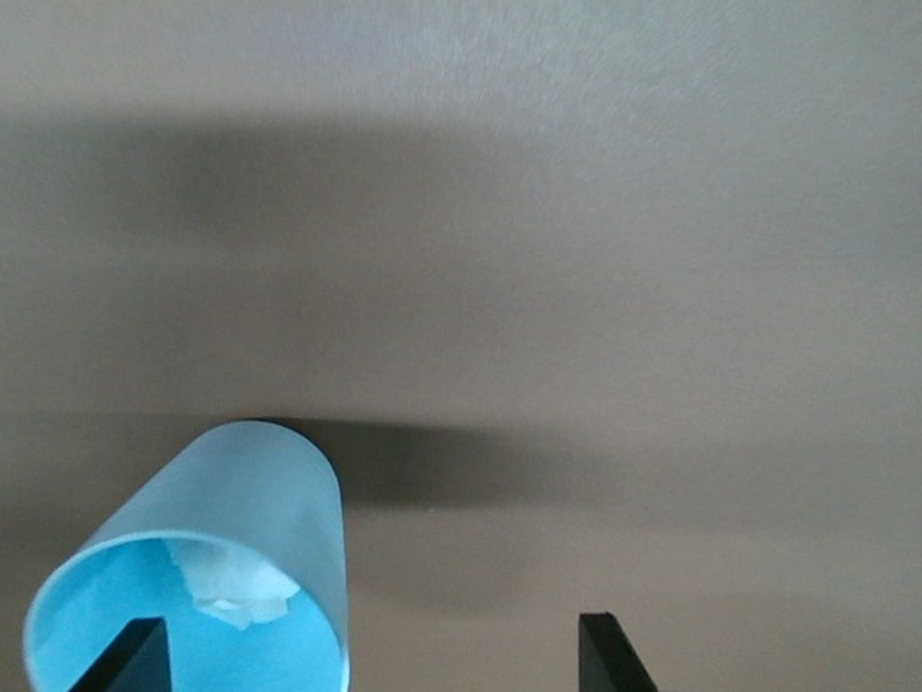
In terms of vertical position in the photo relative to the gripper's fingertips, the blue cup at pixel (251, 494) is further up.
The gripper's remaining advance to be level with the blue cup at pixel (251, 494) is 1.8 cm.
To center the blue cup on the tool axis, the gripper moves 3.3 cm left and 2.6 cm up.
